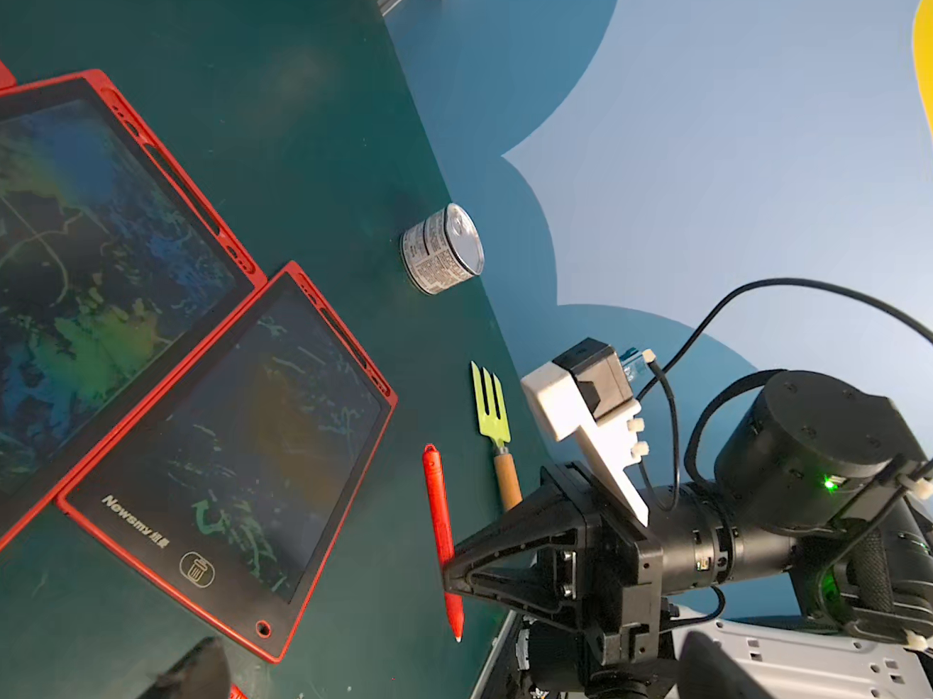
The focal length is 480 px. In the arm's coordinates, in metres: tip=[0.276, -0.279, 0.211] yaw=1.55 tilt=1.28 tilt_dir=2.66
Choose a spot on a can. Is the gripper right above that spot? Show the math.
Can: pixel (442, 244)
Spot straight below the gripper: (43, 671)
Offset right in the picture: about 0.184 m
Offset up in the picture: about 0.345 m
Picture right, in the arm's axes = (cos(yaw), sin(yaw)) = (cos(1.55), sin(1.55)) = (0.021, 1.000)
Picture up, in the arm's axes = (-sin(yaw), cos(yaw)) = (-1.000, 0.021)
Move = offset right * picture right + offset up * picture up = 0.184 * (0.021, 1.000) + 0.345 * (-1.000, 0.021) = (-0.341, 0.191) m
New position = tip + move = (0.276, -0.279) + (-0.341, 0.191) = (-0.065, -0.088) m
Length of the move = sqrt((-0.341)^2 + 0.191^2) = 0.391 m
Lined up (within 0.02 m)? 0.391 >= 0.02, so no
